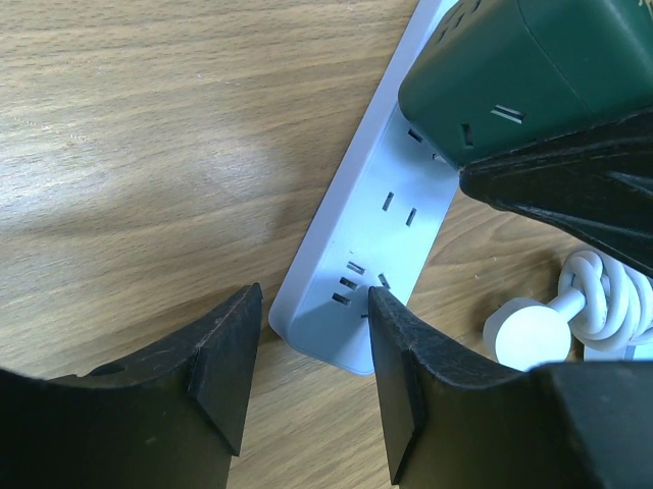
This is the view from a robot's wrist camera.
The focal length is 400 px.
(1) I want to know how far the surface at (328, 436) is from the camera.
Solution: Approx. 180 millimeters.
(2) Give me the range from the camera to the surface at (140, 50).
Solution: Approx. 135 millimeters.
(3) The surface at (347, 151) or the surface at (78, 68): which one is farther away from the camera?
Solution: The surface at (347, 151).
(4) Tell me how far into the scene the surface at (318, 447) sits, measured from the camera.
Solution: Approx. 178 millimeters.
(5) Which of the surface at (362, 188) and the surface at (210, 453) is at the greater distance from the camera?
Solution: The surface at (362, 188).
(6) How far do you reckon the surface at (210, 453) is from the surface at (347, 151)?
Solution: Approx. 123 millimeters.
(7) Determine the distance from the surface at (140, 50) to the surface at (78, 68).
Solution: Approx. 21 millimeters.
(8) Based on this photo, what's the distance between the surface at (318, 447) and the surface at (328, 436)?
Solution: Approx. 6 millimeters.
